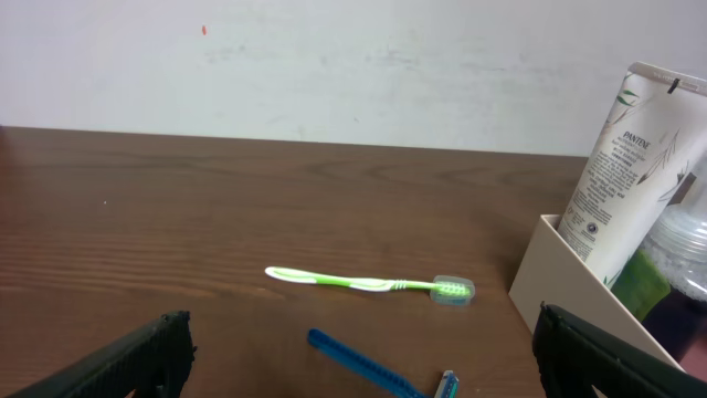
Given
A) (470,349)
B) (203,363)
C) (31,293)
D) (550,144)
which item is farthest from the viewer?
(550,144)

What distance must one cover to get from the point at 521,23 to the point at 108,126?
26.49 inches

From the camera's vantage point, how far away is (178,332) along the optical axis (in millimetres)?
88

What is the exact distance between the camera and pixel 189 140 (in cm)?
58.8

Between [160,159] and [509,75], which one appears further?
[509,75]

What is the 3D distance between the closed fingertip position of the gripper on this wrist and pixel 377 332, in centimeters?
21.4

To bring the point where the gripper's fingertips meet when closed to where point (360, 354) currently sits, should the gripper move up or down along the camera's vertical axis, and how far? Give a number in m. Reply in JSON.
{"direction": "down", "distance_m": 0.086}

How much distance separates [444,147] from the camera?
625 mm

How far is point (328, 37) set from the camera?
1.729 ft

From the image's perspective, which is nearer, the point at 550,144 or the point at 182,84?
the point at 182,84

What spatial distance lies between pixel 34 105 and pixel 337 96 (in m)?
0.49

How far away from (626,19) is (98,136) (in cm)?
83.5

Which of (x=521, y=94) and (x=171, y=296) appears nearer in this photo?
(x=171, y=296)

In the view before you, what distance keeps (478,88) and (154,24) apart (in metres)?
0.50

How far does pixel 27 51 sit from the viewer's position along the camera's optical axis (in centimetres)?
52.7

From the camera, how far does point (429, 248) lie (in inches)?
15.51

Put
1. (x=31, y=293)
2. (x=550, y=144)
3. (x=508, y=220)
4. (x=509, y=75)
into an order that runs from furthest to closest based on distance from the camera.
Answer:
1. (x=550, y=144)
2. (x=509, y=75)
3. (x=508, y=220)
4. (x=31, y=293)

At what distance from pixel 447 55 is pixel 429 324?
41.2cm

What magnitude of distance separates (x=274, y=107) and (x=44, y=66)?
0.35m

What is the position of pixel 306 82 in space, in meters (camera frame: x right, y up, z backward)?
(-0.078, 0.184, -0.561)

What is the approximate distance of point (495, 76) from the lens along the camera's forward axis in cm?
56.3

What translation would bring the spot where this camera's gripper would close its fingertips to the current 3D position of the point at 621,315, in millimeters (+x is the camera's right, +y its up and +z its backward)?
(156, -34, -113)

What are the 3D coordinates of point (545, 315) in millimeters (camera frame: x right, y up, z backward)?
(44, -27, -84)

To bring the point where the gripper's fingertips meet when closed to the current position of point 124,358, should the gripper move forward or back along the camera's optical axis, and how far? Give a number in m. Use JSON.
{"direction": "back", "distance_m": 0.027}

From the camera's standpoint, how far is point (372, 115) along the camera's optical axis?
59.2cm

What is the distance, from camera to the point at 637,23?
0.53m

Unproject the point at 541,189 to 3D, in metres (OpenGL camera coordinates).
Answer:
(0.273, 0.015, -0.526)
